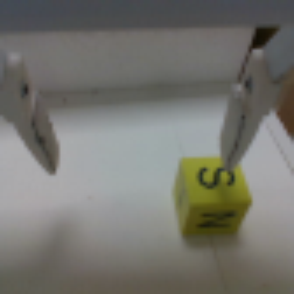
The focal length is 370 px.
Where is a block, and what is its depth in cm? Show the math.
Position in the image: (211, 197)
Edges: (211, 159), (211, 232)
Span in the image = 232 - 159 = 73 px
True span ≈ 4.1 cm
Distance = focal length · true span / span in the image = 370 · 4.1 / 73 = 20.8 cm
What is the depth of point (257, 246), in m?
0.21
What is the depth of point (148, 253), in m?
0.20
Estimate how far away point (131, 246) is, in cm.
20.5
